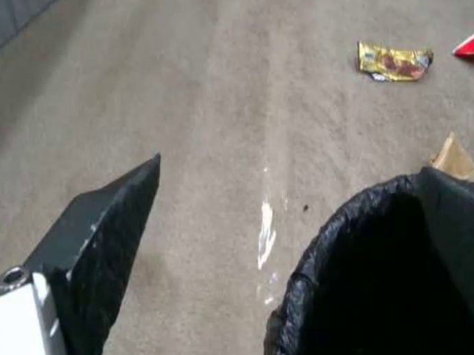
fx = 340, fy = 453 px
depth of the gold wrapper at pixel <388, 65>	79cm
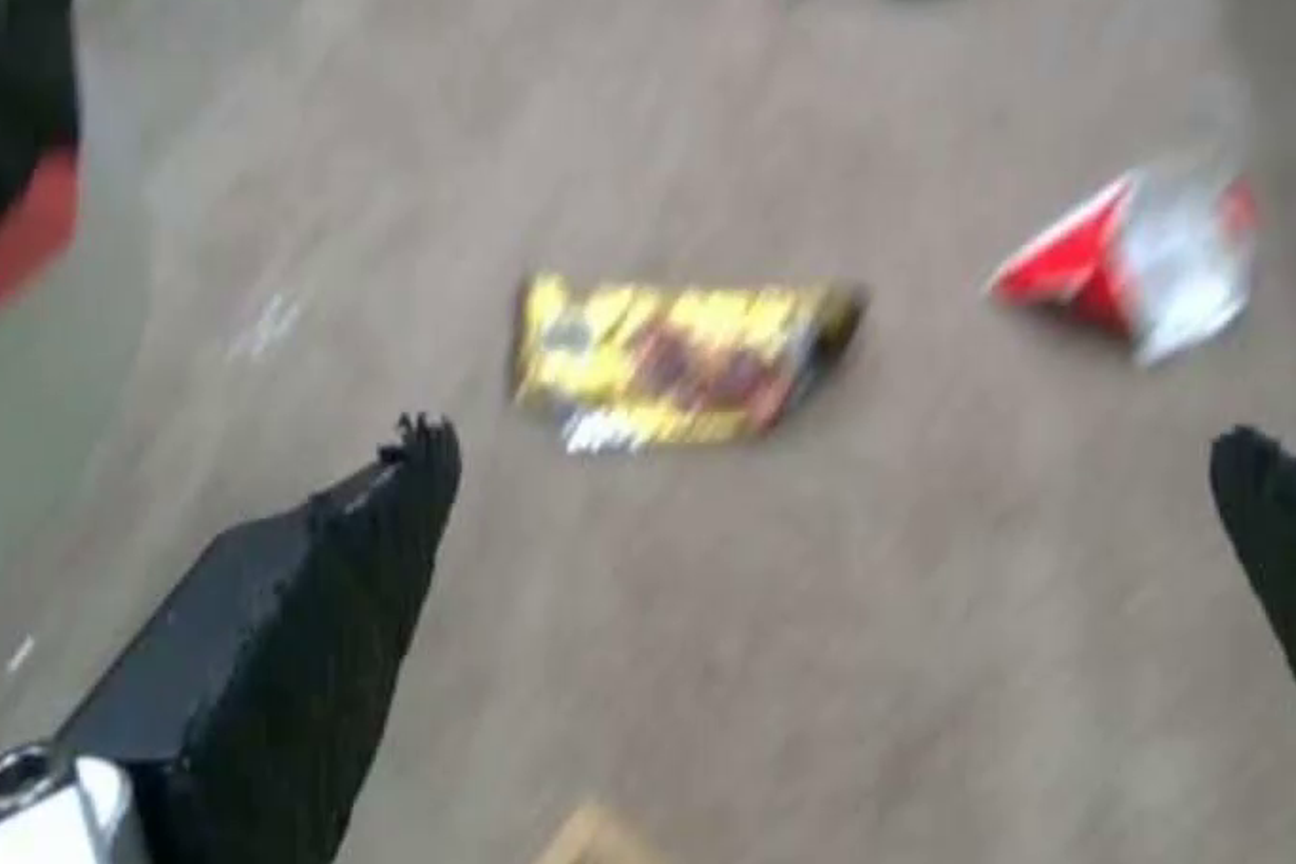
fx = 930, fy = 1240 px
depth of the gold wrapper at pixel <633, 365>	52cm
